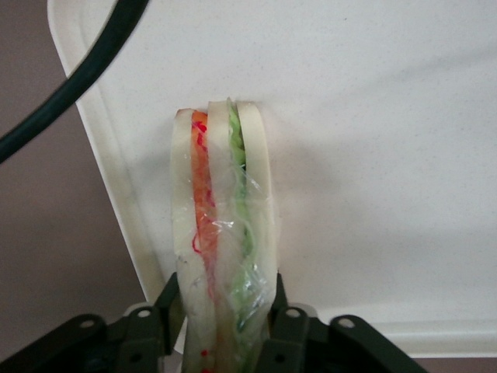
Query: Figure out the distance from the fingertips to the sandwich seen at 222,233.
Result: Around 4.9 centimetres, I'd say.
